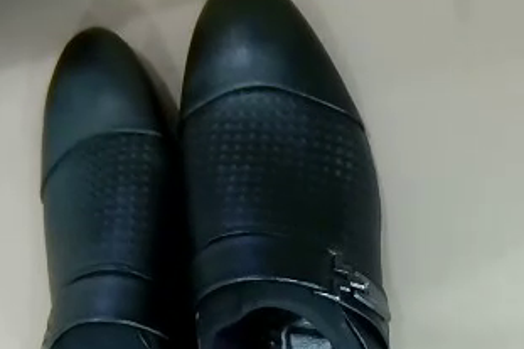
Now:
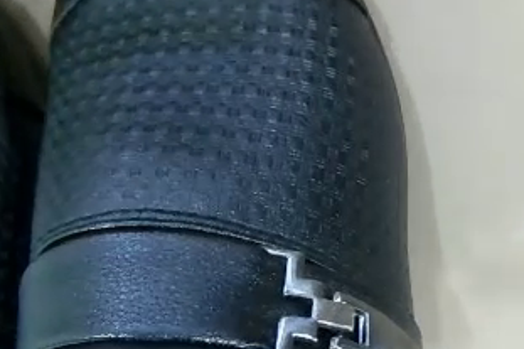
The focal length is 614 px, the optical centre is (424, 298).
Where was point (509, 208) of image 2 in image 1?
[463, 252]
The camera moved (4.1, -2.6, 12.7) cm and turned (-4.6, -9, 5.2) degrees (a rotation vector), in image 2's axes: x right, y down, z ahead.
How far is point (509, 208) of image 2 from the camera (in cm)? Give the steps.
In image 1: (463, 252)
Lens distortion: small
Corrected for the turn = (463, 252) rotated by (4.6, 9, -5.2) degrees = (556, 192)
Disparity in x = 556 - 509 = 47 px
Pixels from centre = 556 - 424 = 132 px
Depth = (focal length × move right - pixels from centre × move ahead) / disparity = (614 × 4.1 - 132 × 12.7) / 47 = (2517.4 - 1676.4) / 47 = 841 / 47 = 17.9 cm
